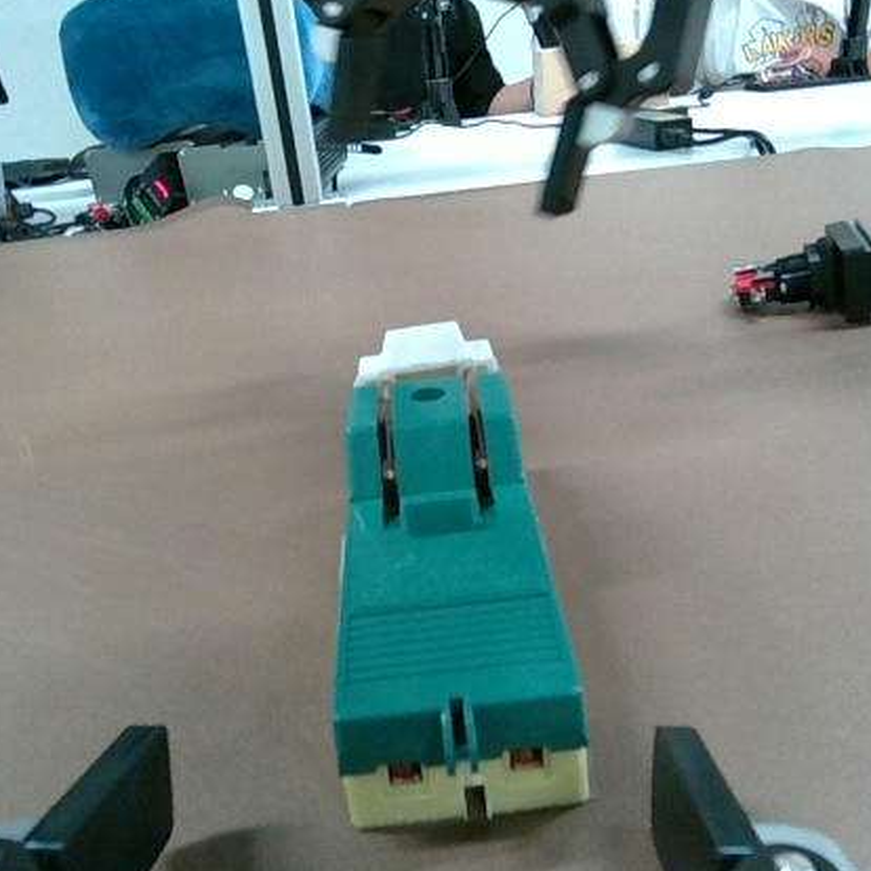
**Question:** How far are the fingers' ends from the white handle at pixel (x=430, y=350) in m?
**Answer:** 0.114 meters

